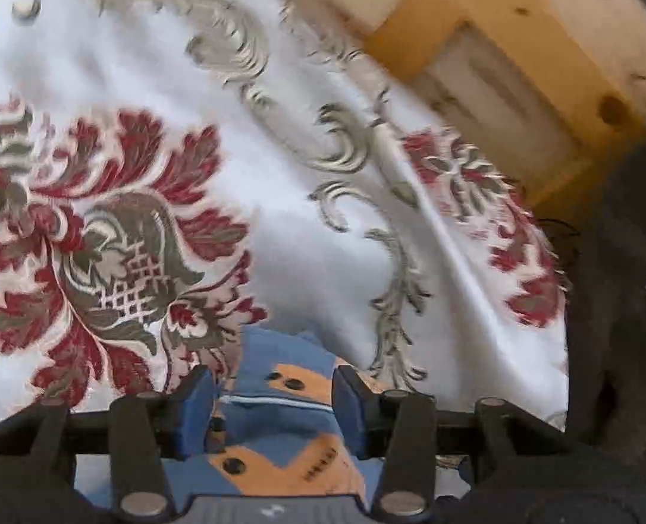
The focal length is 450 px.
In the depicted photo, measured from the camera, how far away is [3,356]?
0.457 feet

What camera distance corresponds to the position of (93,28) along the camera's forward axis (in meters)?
0.192

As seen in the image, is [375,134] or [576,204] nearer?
[375,134]

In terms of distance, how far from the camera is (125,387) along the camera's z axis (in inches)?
6.36

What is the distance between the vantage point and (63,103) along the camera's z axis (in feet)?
0.576

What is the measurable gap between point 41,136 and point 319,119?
0.142m

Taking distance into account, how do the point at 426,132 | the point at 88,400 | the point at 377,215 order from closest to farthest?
1. the point at 88,400
2. the point at 377,215
3. the point at 426,132

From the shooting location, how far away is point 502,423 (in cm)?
8.4

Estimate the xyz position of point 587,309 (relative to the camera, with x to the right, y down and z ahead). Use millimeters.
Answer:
(161, 27, 233)

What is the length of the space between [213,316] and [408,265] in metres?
0.097

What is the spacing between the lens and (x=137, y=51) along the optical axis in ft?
0.683

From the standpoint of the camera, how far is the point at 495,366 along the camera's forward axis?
0.208 m

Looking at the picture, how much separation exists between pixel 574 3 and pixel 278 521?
0.371 m

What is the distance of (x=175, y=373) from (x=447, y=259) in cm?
13.6

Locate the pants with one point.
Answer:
(278, 392)

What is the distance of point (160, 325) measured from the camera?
0.183 metres

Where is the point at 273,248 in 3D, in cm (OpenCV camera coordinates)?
(-2.3, -0.6, 20.1)

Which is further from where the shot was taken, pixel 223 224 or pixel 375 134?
pixel 375 134
